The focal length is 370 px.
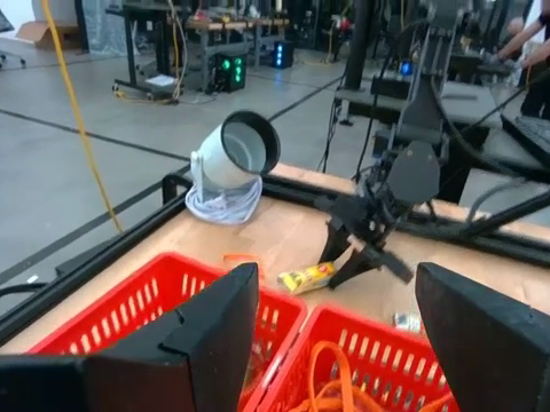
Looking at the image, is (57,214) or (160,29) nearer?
(57,214)

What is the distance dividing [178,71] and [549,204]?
15.449 ft

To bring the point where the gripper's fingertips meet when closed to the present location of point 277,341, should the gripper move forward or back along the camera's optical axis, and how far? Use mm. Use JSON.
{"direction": "forward", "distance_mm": 135}

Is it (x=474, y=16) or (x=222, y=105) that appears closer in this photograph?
(x=474, y=16)

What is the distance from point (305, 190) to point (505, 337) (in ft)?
2.341

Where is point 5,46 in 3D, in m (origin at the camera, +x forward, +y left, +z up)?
(5.305, 3.636, 2.163)

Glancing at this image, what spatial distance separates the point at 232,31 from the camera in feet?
17.305

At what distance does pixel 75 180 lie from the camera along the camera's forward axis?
8.554ft

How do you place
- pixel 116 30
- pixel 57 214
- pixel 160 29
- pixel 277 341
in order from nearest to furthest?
1. pixel 277 341
2. pixel 57 214
3. pixel 160 29
4. pixel 116 30

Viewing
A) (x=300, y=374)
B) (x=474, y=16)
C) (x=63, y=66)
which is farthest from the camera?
(x=63, y=66)

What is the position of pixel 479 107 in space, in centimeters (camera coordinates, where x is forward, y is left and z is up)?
(106.5, -61.5, 29.8)

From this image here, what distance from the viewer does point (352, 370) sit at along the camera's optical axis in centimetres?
23.2

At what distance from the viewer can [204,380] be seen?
65 mm

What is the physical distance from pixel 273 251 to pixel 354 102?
2.082 ft

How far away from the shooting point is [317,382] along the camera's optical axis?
235mm

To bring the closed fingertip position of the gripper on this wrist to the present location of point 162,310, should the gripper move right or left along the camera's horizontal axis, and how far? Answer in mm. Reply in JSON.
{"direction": "left", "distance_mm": 99}

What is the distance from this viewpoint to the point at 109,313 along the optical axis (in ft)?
0.752

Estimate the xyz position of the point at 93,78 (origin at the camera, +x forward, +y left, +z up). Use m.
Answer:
(4.958, 2.324, 1.644)

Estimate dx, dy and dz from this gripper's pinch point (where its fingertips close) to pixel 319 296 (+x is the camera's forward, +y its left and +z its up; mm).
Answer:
(410, -44, -108)

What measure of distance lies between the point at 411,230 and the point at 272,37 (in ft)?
19.419

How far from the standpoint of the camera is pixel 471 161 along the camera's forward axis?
0.961 metres

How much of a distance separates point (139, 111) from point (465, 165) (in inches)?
144.92

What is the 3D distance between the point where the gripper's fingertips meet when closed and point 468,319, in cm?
4.0

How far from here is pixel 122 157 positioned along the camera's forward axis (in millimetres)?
2978

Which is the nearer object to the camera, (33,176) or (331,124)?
(331,124)

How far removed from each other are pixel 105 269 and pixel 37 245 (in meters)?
1.723

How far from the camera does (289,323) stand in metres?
0.237
